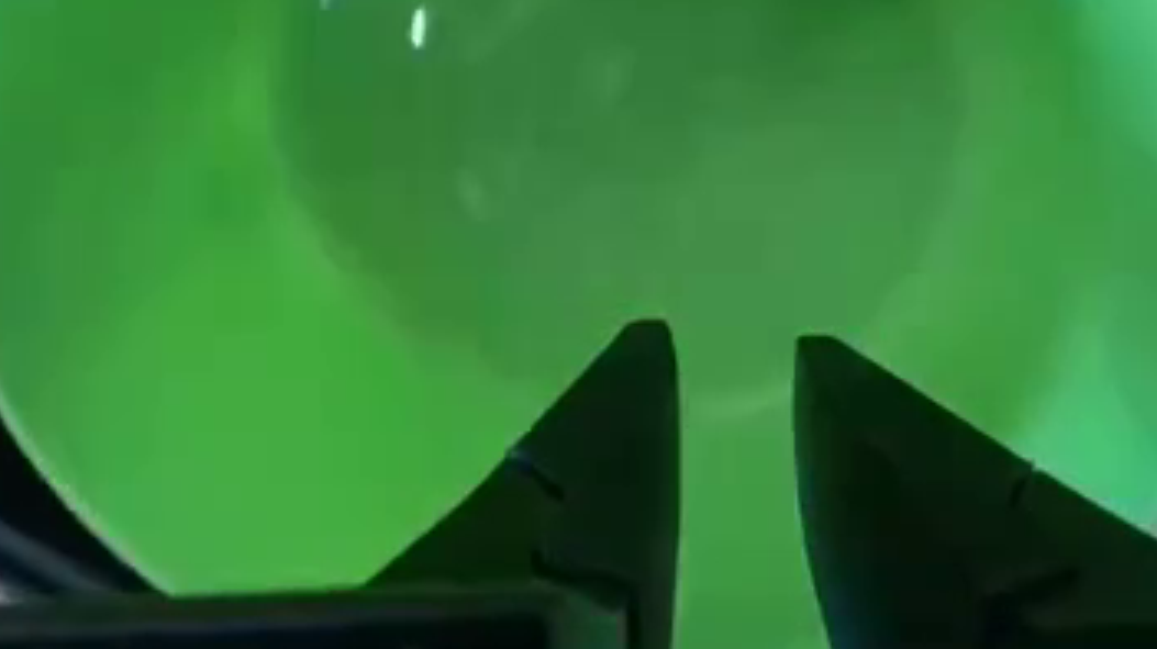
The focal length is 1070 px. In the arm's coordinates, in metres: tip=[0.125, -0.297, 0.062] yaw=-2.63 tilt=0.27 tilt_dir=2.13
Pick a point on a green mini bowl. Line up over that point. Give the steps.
Green mini bowl: pixel (568, 182)
Where the gripper would land: (718, 163)
Gap right in the picture ≈ -0.019 m
Gap up in the picture ≈ -0.004 m
Picture right, in the arm's axes = (cos(yaw), sin(yaw)) = (cos(-2.63), sin(-2.63)) = (-0.872, -0.490)
Picture up, in the arm's axes = (-sin(yaw), cos(yaw)) = (0.490, -0.872)
Move = gap right · picture right + gap up · picture up = -0.019 · (-0.872, -0.490) + (-0.004) · (0.490, -0.872) = (0.015, 0.013) m
Target = tip + move = (0.125, -0.297) + (0.015, 0.013) = (0.140, -0.284) m
Distance to move = √(0.015² + 0.013²) = 0.01985 m
Lined up before the move (within 0.02 m)? 0.01985 < 0.02, so yes
